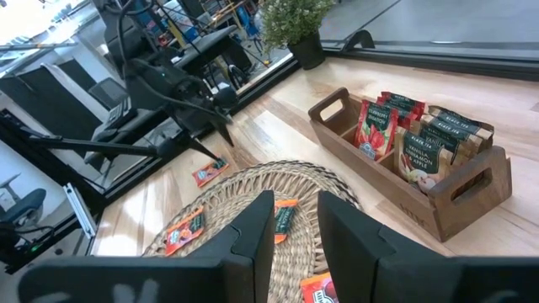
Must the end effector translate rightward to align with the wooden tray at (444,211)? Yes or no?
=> yes
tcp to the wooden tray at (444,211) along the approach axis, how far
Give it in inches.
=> Depth-wise, along the approach, the wooden tray at (444,211) lies in front of the fingers by 3.8 inches.
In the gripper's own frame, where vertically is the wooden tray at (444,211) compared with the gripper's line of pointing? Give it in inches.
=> In the tool frame, the up-or-down offset from the tool line to the wooden tray at (444,211) is 2.6 inches down.
